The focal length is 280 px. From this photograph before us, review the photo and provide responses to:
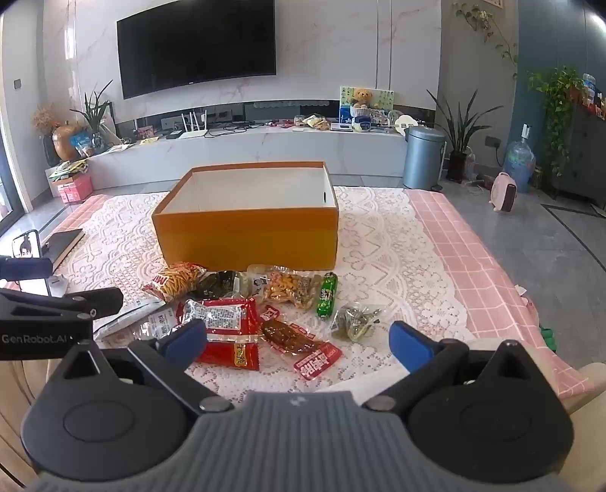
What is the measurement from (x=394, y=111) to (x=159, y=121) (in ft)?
5.857

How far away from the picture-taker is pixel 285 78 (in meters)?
1.691

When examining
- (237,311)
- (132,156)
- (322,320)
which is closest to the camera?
(237,311)

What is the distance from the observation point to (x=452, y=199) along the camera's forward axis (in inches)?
63.64

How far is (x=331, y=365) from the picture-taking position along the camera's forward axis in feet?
1.070

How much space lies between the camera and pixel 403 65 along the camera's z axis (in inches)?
62.27

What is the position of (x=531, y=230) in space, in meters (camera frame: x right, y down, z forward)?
(1.461, -0.153, 1.339)

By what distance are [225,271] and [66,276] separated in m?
0.387

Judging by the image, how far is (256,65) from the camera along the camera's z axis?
1555 millimetres

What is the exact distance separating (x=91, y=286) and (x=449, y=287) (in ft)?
2.137

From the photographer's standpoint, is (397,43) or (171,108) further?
(171,108)

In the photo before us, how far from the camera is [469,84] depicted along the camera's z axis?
1.597 meters

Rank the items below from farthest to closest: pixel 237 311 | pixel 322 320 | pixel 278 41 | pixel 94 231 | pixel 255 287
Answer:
1. pixel 278 41
2. pixel 94 231
3. pixel 255 287
4. pixel 322 320
5. pixel 237 311

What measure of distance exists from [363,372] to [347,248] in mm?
254

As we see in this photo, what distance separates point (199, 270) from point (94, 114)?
2.254m

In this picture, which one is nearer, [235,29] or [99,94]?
[235,29]

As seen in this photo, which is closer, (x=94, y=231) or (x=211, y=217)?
(x=211, y=217)

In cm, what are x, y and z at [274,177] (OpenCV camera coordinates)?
(-5.3, -16.4, 58.4)

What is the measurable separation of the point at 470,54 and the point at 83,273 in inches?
99.68

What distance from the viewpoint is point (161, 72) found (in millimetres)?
1535

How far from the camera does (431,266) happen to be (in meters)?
0.469

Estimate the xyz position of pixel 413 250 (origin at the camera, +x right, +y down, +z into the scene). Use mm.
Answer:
(217, -8, 511)

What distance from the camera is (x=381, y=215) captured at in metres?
0.620
